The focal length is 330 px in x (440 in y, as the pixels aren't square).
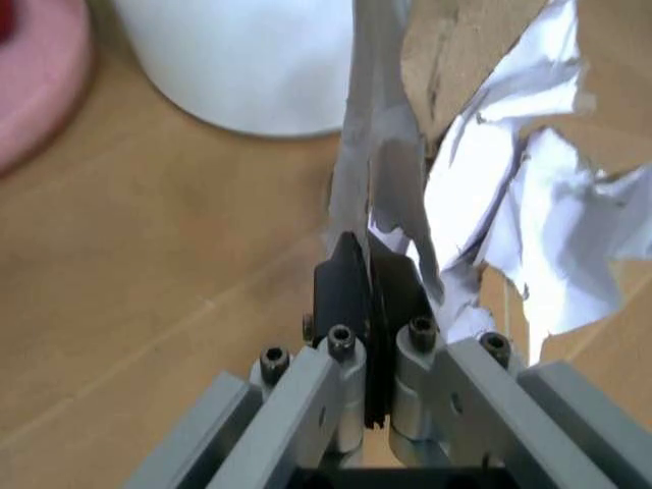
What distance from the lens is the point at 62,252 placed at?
22.0 centimetres

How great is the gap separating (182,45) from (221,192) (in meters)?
0.07

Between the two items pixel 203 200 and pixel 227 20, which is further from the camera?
pixel 203 200

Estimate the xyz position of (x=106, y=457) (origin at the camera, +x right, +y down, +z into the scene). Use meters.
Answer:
(-0.115, 0.083, 0.172)

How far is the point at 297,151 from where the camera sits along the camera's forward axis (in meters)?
0.25

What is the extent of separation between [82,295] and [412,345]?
212 millimetres

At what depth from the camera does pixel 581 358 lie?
0.19 m

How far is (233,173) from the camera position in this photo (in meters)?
0.24

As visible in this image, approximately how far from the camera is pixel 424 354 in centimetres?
9.0

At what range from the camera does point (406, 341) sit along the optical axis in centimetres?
9.3

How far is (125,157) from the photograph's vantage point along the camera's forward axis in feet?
0.82

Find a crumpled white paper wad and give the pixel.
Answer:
(489, 204)

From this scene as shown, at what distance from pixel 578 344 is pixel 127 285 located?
276 mm

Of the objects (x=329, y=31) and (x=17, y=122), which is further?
(x=17, y=122)

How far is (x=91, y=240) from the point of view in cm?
22.3

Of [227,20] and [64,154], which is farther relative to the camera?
[64,154]

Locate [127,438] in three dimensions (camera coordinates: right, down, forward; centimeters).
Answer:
(-10.5, 7.7, 17.6)

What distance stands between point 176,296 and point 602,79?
0.36 meters
